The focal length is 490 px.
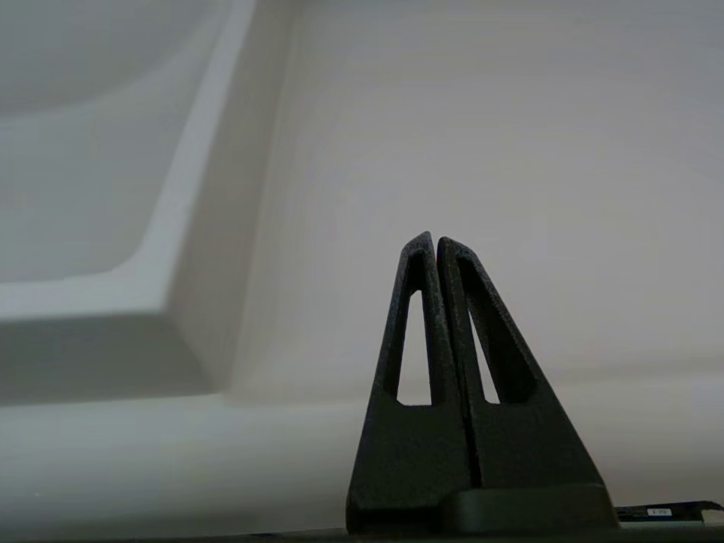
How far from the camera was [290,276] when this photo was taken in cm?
25.3

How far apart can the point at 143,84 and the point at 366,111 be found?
0.665ft

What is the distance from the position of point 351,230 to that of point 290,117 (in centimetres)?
11.8

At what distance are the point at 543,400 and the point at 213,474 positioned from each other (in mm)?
152

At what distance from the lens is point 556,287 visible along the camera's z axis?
232 millimetres

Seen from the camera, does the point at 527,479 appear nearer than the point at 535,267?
Yes

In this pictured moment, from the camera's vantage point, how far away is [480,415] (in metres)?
0.074

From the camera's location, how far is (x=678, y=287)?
225 millimetres

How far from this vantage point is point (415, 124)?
12.68 inches

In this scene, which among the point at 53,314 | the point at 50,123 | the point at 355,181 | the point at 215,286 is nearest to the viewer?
the point at 53,314

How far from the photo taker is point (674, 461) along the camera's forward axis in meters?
0.174

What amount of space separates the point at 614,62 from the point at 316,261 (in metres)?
0.274

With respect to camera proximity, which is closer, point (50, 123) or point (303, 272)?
point (303, 272)

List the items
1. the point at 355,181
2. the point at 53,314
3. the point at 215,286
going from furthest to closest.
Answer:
1. the point at 355,181
2. the point at 215,286
3. the point at 53,314

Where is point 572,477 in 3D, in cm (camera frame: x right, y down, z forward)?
(2.9, 2.8, 6.4)

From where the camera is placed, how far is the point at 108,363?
7.23 inches

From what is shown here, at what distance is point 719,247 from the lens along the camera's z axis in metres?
0.236

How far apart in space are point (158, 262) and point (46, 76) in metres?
0.343

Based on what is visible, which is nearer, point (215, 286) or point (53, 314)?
point (53, 314)

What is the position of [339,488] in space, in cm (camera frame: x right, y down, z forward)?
(-0.8, 8.0, 18.0)

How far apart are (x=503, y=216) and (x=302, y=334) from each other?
4.99 inches

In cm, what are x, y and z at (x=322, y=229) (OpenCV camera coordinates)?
(-2.1, -2.3, 27.2)

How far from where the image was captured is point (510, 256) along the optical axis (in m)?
0.248
